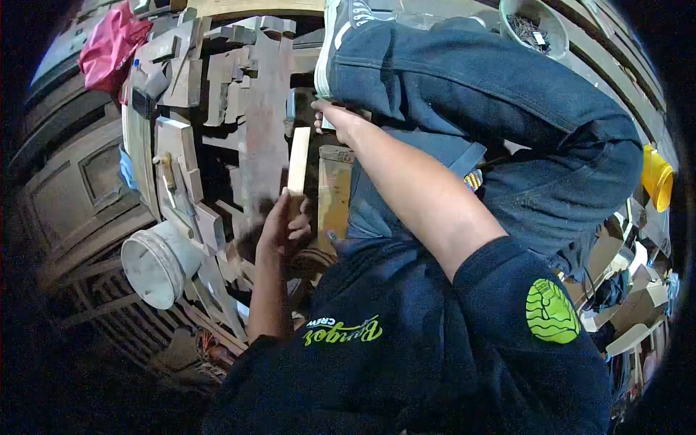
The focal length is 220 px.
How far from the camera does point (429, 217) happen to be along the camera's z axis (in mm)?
228

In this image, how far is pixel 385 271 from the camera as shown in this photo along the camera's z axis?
260 millimetres

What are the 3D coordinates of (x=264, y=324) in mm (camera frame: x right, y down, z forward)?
(-157, 198, 382)

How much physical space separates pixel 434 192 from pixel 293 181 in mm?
261

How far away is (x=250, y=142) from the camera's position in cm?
63.0

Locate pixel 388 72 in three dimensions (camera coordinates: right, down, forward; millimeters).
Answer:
(54, -188, 229)

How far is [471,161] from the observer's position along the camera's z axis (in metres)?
0.271

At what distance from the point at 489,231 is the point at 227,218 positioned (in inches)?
32.90

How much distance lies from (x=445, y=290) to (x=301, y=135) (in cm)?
33.6

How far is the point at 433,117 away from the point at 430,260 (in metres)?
0.185

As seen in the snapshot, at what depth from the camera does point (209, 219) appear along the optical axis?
507 millimetres

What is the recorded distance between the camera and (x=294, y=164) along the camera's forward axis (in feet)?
1.269

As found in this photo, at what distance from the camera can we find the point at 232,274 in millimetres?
889

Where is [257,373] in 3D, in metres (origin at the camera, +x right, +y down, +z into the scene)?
(-0.147, 0.252, 0.288)

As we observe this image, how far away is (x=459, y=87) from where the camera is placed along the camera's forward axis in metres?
0.200

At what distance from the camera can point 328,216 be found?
607 millimetres

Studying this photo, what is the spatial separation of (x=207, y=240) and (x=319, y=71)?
533mm
